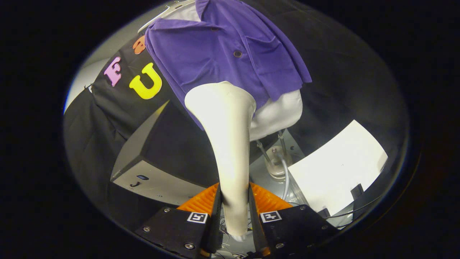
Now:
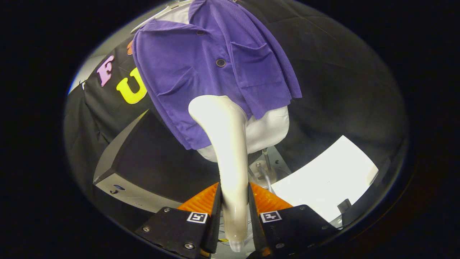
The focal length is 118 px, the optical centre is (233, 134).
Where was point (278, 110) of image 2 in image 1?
[291, 93]
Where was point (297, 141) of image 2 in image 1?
[310, 126]
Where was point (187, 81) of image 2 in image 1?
[208, 71]
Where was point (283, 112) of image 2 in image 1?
[296, 95]
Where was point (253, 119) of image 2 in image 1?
[270, 101]
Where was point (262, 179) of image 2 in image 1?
[278, 164]
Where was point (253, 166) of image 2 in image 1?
[270, 152]
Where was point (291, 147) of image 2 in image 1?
[305, 133]
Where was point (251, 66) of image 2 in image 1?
[265, 56]
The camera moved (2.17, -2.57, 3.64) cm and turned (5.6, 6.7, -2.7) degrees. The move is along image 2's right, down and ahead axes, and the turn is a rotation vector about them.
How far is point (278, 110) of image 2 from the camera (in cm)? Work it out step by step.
In image 1: (291, 93)
Lens distortion: too large to triangulate
Depth ≈ 29.6 cm
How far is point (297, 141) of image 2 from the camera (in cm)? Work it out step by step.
In image 1: (310, 126)
Lens distortion: too large to triangulate
Depth ≈ 91.6 cm
